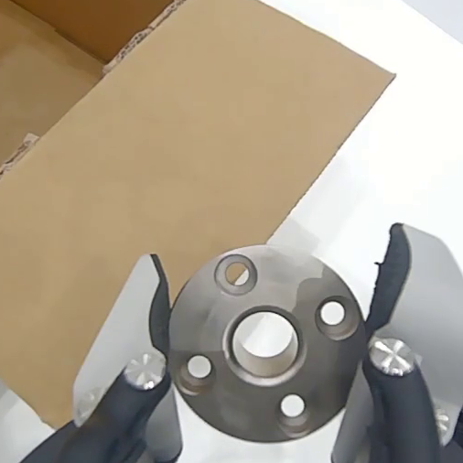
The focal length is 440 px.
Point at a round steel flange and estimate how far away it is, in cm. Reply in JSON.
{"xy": [268, 339], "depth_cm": 34.8}
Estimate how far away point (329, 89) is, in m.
0.217
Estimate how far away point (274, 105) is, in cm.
21.5
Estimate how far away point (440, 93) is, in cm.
43.0
